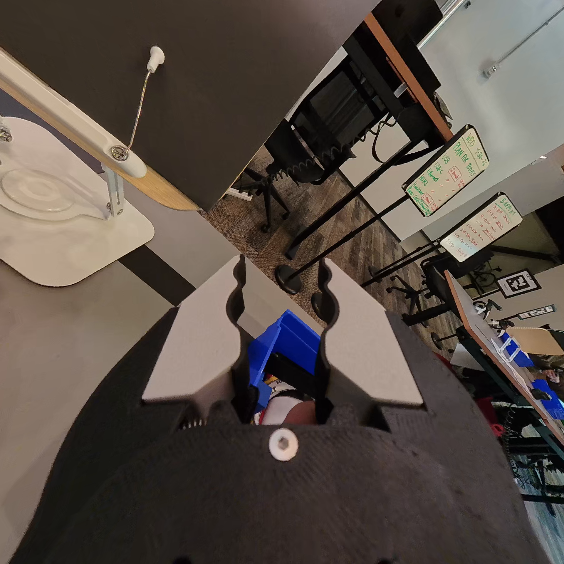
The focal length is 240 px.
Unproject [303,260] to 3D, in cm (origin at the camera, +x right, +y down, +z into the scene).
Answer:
(18.7, -19.0, 204.9)

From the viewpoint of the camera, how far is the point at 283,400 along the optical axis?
1.029 feet

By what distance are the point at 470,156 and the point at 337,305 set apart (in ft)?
4.410

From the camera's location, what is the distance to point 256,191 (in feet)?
6.360

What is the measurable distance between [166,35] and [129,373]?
26.9cm

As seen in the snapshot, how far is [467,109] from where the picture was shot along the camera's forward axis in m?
3.169

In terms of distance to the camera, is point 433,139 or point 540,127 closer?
point 433,139

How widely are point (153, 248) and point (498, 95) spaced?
460.9 cm

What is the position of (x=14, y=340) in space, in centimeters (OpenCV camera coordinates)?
(-25.3, 5.5, 22.4)

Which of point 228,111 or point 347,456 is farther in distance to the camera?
point 228,111

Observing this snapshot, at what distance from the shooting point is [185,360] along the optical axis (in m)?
0.072

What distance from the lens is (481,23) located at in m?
2.726

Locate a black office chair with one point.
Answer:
[305,158]

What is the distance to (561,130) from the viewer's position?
9.954 feet

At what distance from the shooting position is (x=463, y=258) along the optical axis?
1303 millimetres

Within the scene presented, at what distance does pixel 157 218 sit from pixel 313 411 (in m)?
0.373

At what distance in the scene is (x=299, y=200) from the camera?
2582 mm

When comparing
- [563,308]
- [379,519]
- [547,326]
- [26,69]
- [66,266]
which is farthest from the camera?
[563,308]
